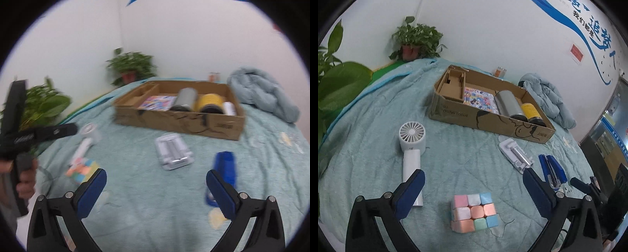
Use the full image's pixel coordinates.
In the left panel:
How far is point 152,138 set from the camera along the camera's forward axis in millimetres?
323

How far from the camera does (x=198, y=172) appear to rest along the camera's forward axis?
21.7cm

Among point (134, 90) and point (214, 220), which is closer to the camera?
point (214, 220)

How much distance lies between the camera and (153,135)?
0.332 metres

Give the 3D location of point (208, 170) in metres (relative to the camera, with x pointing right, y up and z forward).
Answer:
(0.105, -0.072, 0.217)

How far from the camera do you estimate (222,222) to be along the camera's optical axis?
0.128 meters

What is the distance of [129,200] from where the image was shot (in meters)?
0.185

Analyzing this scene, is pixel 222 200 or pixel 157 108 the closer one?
pixel 222 200

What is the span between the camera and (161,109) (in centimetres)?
37.9

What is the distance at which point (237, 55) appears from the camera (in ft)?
2.034

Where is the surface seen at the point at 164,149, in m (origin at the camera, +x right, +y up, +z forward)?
(0.019, -0.034, 0.266)

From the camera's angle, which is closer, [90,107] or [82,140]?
[82,140]

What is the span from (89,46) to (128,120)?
0.823m

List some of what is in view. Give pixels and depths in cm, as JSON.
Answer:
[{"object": "cube", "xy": [82, 170], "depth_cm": 18.1}, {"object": "stand", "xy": [173, 151], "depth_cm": 24.9}, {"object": "stapler", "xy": [225, 170], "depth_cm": 16.5}]

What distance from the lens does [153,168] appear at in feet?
0.792

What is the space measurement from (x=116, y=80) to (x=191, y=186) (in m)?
1.078

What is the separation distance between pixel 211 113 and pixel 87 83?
88.3 centimetres

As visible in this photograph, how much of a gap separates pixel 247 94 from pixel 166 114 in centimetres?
42.6
